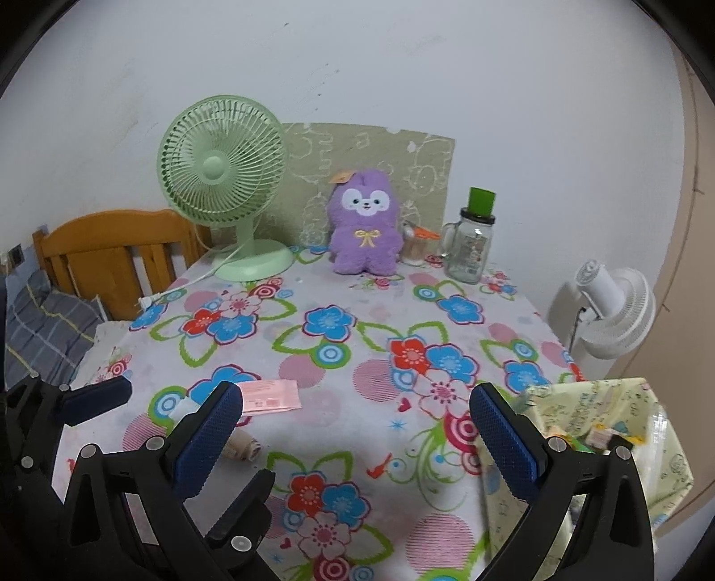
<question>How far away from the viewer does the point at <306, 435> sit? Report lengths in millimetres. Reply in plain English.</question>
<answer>It's 236 mm away.</answer>
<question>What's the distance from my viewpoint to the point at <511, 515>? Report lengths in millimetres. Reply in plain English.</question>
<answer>About 129 mm from the camera.</answer>
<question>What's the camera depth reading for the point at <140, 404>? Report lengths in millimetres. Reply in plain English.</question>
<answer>228 mm or so.</answer>
